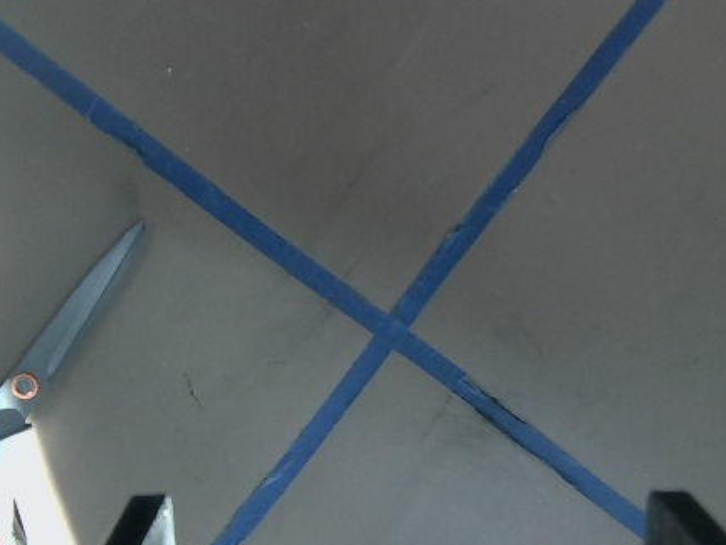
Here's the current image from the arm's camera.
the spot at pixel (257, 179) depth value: 12.4 inches
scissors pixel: (17, 399)
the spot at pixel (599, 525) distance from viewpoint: 13.7 inches
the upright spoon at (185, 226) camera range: not visible
